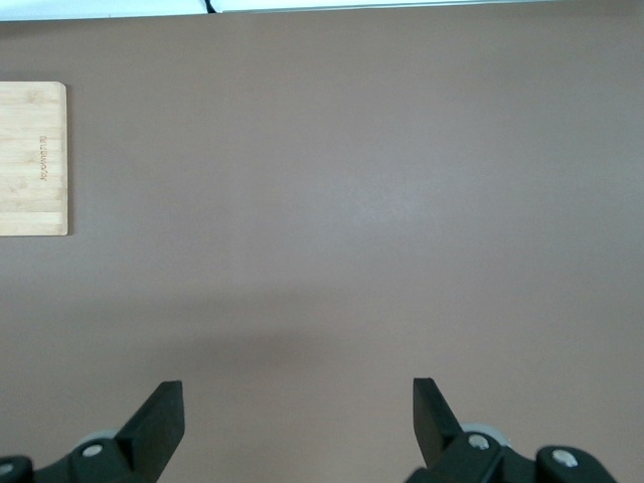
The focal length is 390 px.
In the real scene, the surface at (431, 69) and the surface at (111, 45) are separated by 0.512 m, point to point.
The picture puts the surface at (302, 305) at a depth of 0.619 m.
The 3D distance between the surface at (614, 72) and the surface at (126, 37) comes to 0.781 m.
